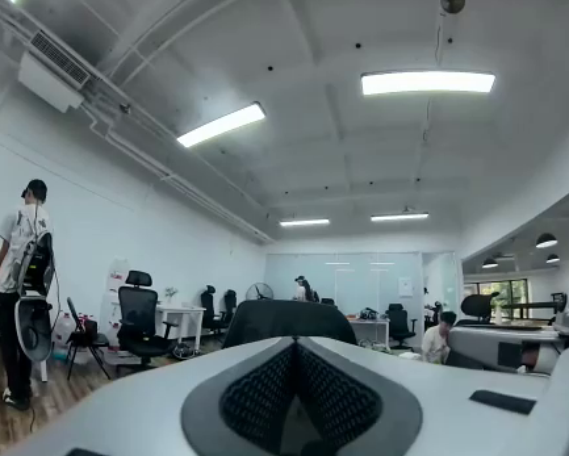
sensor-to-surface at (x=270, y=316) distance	0.5 meters.
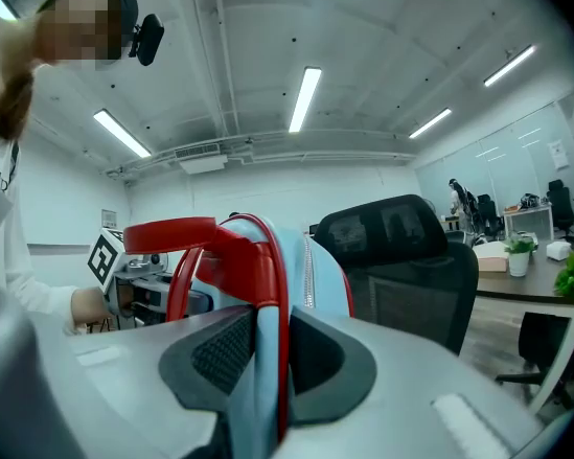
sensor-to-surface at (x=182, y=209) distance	3.2 meters.
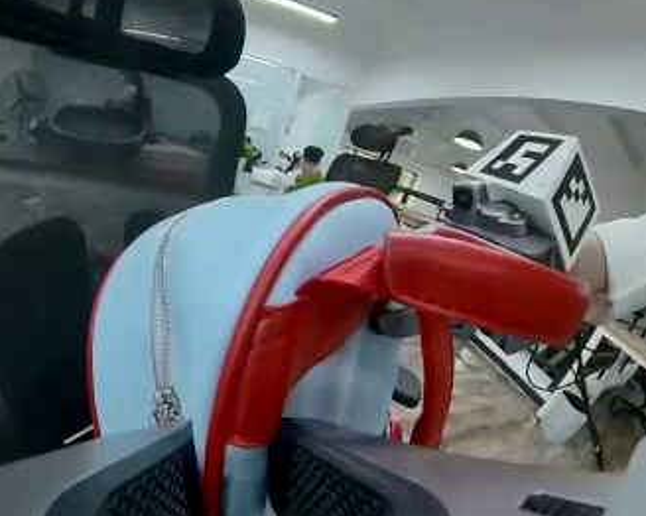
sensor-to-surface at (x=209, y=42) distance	0.3 meters.
